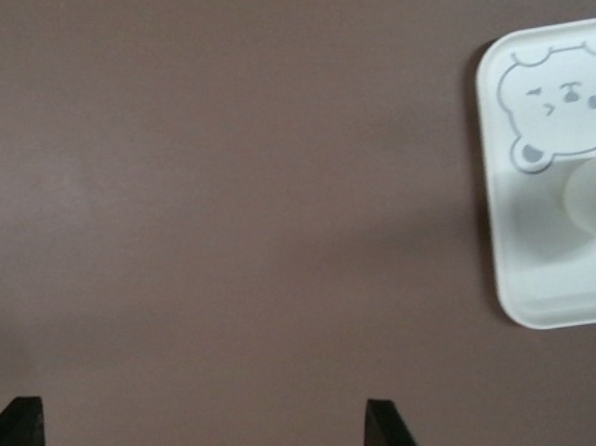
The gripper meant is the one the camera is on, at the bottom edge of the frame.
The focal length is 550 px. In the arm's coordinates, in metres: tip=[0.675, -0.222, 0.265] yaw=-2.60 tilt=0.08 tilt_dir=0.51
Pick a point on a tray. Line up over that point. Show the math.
Tray: pixel (576, 90)
Where the gripper would land: (251, 271)
Gap right in the image ≈ 0.242 m
Gap up in the image ≈ 0.132 m
Image right, in the arm's axes = (cos(yaw), sin(yaw)) = (cos(-2.60), sin(-2.60)) = (-0.857, -0.516)
Image up, in the arm's axes = (-sin(yaw), cos(yaw)) = (0.516, -0.857)
Move = gap right * image right + gap up * image up = 0.242 * (-0.857, -0.516) + 0.132 * (0.516, -0.857) = (-0.139, -0.238) m
New position = tip + move = (0.675, -0.222) + (-0.139, -0.238) = (0.536, -0.460) m
Distance to move = sqrt((-0.139)^2 + (-0.238)^2) = 0.276 m
Already lined up (within 0.02 m)? 0.276 >= 0.02, so no
